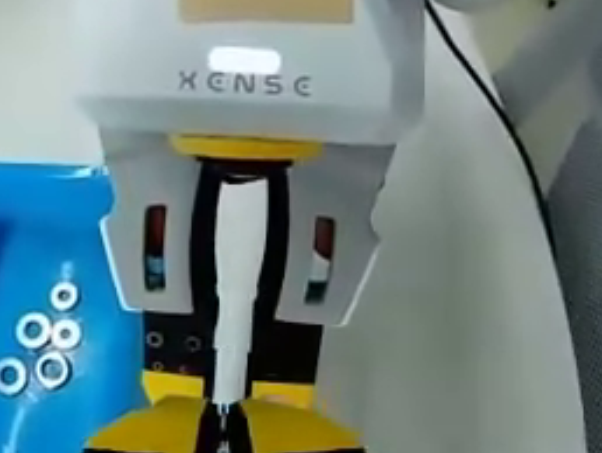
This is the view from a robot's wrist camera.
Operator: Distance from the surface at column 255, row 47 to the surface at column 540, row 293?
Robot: 10.7 inches
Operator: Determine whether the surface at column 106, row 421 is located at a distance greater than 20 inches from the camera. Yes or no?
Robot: No
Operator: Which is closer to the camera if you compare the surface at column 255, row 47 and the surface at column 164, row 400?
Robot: The surface at column 255, row 47
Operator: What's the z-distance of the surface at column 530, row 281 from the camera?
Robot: 11.1 inches
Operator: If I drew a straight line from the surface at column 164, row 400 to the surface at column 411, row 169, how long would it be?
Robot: 9.4 inches
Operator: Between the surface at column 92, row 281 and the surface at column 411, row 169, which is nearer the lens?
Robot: The surface at column 92, row 281
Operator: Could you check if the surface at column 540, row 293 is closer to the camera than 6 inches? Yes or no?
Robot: No
